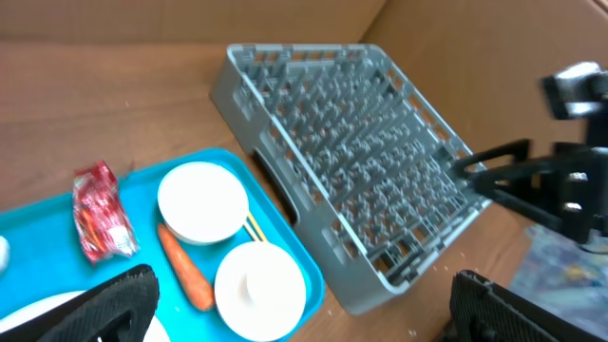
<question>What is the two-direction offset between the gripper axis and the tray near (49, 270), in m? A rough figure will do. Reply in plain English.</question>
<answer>In the gripper's own frame, pointing the fingers straight at the tray near (49, 270) calls for a shift of 0.28 metres left and 0.17 metres down.</answer>
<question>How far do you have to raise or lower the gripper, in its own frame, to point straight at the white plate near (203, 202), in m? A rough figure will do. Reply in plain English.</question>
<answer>The up/down offset of the white plate near (203, 202) from the tool axis, in gripper coordinates, is 0.15 metres down.</answer>
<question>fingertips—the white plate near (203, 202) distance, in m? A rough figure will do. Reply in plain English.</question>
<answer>From the fingertips, the distance to the white plate near (203, 202) comes to 0.36 metres.</answer>
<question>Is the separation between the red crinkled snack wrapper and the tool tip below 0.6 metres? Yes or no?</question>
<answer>Yes.</answer>
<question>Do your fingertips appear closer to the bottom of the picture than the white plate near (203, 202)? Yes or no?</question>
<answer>Yes.</answer>
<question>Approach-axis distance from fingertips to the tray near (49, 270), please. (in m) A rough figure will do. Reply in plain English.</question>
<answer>The axial distance from the jaws to the tray near (49, 270) is 0.18 metres.</answer>
